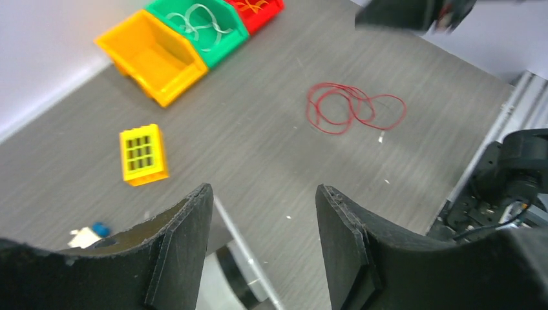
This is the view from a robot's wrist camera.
Query: If a detector's box slid from the yellow block at x=143, y=154 onto the pale grey spool by mistake, did it slide right or left?
Result: right
Query: If the pale grey spool and the yellow block at x=143, y=154 traded places, would the yellow block at x=143, y=154 then be on the left or right of the pale grey spool in the photo?
Result: right
Query: Is the claim 'the yellow block at x=143, y=154 is nearer the camera than the pale grey spool' false?
Result: yes
